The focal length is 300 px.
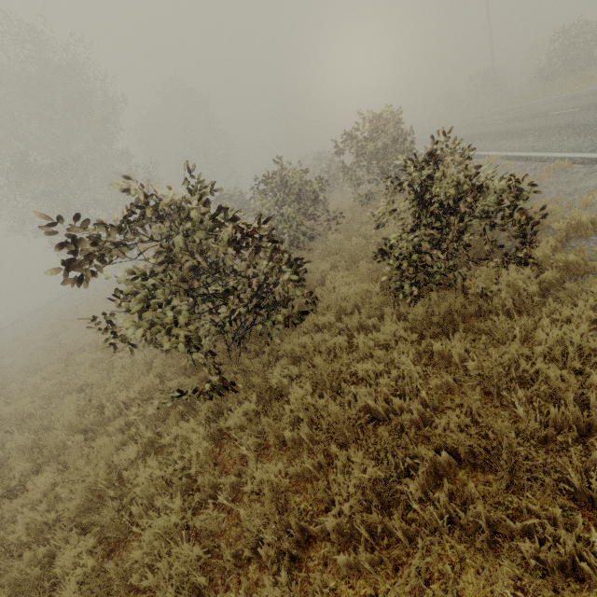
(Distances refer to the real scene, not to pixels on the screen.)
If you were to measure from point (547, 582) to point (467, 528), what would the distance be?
1.68ft

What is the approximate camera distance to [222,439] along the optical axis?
4.71 metres

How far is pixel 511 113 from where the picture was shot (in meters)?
18.2

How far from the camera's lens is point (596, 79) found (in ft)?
58.4

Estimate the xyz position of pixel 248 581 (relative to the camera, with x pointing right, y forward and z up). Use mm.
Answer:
(-481, 2875, -2727)

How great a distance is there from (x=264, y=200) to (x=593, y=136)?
9.98 metres

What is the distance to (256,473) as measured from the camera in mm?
3365

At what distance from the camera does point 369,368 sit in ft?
13.4

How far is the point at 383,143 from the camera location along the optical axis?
1073cm

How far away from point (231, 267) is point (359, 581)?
5.02m

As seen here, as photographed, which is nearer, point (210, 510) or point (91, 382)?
point (210, 510)

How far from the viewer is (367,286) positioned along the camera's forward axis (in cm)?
582

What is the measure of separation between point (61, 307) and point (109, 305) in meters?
17.0

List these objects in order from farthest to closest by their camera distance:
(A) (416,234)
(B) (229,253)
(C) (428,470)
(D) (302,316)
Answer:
(D) (302,316), (B) (229,253), (A) (416,234), (C) (428,470)

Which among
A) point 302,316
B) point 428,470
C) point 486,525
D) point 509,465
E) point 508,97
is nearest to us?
point 486,525

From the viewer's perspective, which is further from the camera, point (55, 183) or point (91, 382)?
point (55, 183)

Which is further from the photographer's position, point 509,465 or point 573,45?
point 573,45

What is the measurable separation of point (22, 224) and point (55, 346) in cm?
1613

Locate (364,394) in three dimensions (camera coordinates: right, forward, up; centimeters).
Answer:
(83, 379, -121)

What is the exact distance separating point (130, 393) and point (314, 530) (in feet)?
16.8

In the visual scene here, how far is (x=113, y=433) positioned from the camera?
5.67m

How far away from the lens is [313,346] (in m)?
5.38

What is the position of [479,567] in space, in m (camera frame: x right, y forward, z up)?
(1.38, 2.27, -2.05)
